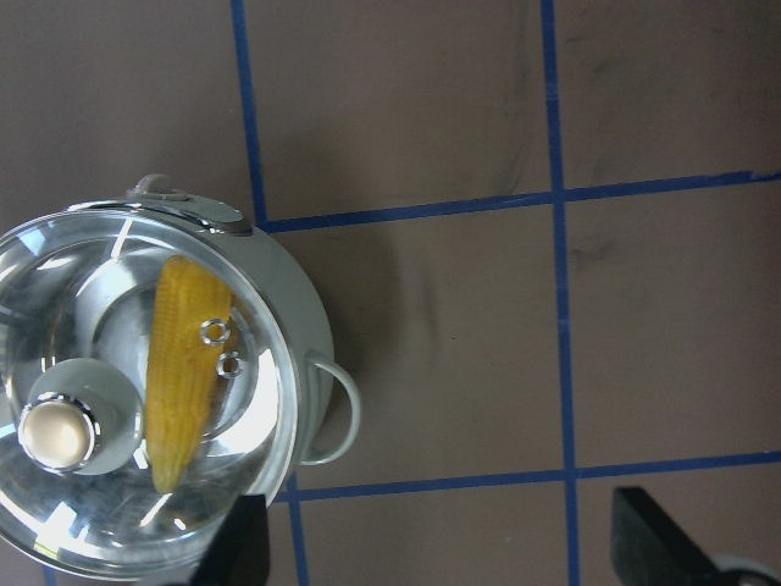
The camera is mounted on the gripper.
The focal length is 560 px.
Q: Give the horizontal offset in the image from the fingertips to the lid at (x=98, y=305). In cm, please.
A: 23.7 cm to the left.
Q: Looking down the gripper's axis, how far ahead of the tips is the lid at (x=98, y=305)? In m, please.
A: 0.272 m.
